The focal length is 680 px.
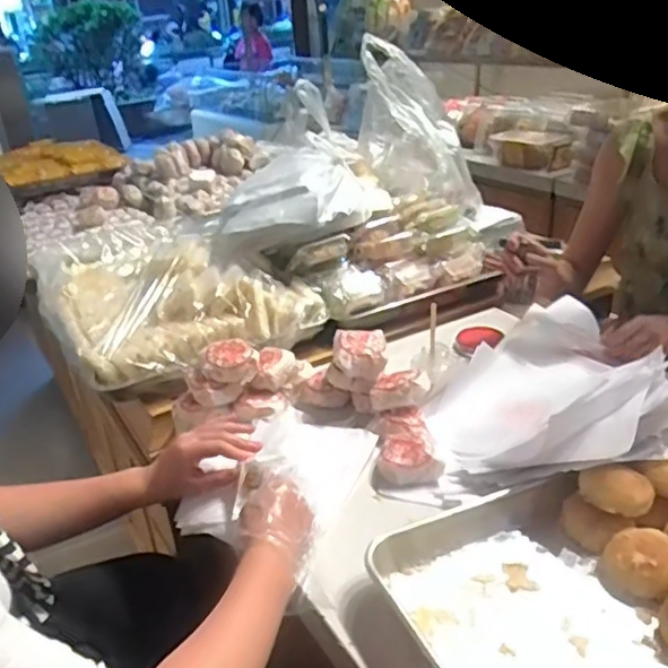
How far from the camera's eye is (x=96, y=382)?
3.101ft

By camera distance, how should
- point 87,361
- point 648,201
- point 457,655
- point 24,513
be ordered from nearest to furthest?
1. point 457,655
2. point 24,513
3. point 87,361
4. point 648,201

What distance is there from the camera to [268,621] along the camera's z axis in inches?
22.00

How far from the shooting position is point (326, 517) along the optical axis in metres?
0.718

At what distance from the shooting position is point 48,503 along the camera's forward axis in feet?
2.436

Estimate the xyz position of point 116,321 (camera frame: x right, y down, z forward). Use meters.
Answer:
(-0.337, -0.019, 1.055)

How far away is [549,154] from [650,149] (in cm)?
107.5

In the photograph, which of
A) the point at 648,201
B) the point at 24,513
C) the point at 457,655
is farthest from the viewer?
the point at 648,201

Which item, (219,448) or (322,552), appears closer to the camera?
(322,552)

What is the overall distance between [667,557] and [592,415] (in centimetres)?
15.1

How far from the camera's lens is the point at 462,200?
141.2 centimetres

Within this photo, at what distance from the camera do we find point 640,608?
595mm

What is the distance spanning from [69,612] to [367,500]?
0.350 m

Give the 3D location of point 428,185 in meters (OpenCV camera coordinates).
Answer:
(0.194, -0.302, 1.414)

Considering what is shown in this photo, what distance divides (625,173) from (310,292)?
1.736ft

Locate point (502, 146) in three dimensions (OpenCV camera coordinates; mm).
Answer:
(536, -597, 2210)

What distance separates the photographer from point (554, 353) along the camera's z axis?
0.918 m

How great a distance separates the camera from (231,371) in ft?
2.893

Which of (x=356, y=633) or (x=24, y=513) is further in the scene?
(x=24, y=513)

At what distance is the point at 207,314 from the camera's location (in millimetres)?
1028

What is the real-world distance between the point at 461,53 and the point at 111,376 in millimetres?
1932

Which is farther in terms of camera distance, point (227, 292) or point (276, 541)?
point (227, 292)

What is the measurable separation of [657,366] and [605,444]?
0.476 ft
